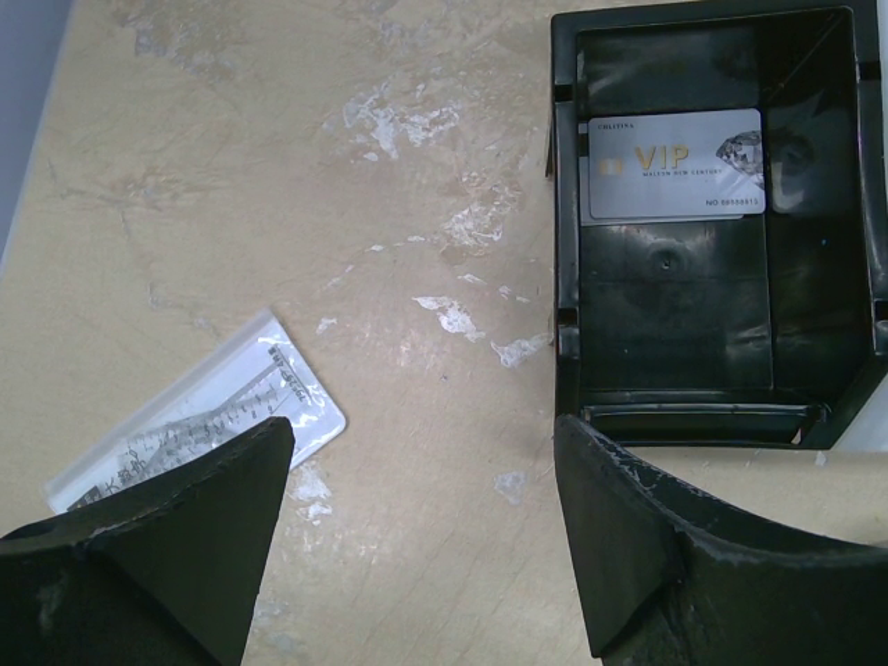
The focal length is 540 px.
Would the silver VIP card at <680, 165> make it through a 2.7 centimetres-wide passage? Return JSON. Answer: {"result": false}
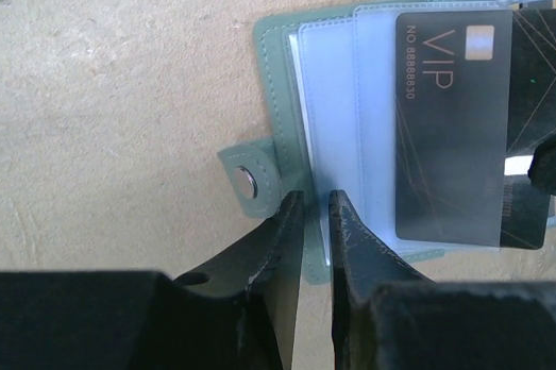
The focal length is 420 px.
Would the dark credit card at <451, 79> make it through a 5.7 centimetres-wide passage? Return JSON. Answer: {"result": true}
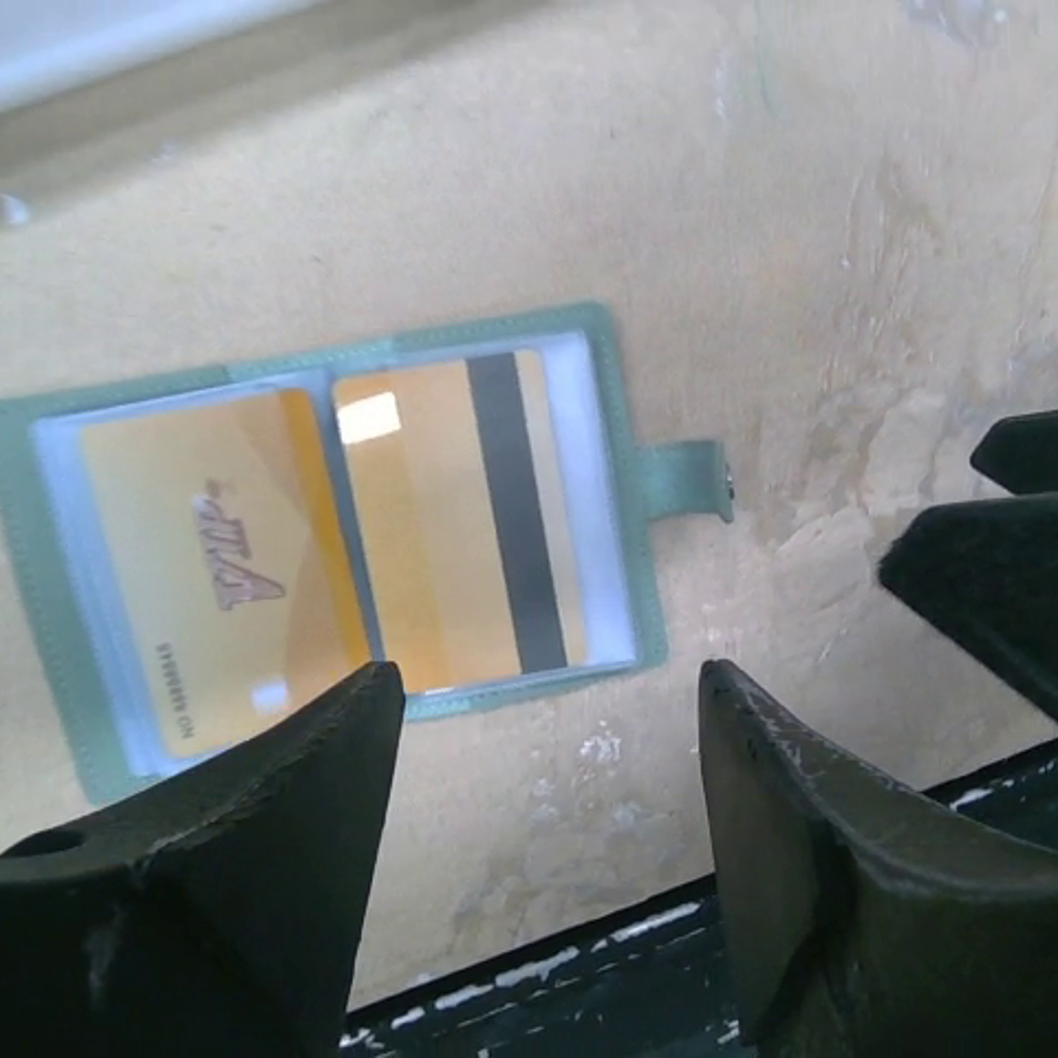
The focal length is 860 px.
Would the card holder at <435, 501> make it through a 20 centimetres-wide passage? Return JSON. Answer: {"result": true}
